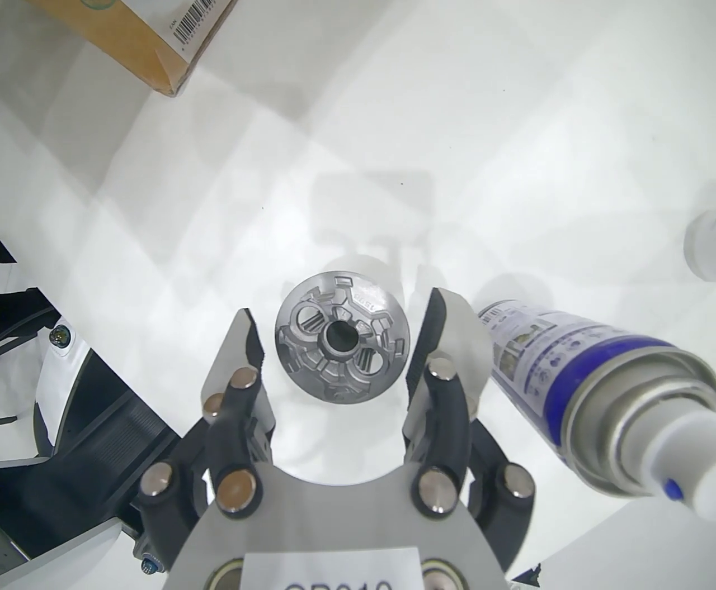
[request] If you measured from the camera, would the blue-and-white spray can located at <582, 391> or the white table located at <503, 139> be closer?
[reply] blue-and-white spray can
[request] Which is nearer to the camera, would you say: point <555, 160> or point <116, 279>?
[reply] point <555, 160>
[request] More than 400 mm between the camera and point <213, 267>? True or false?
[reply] False.
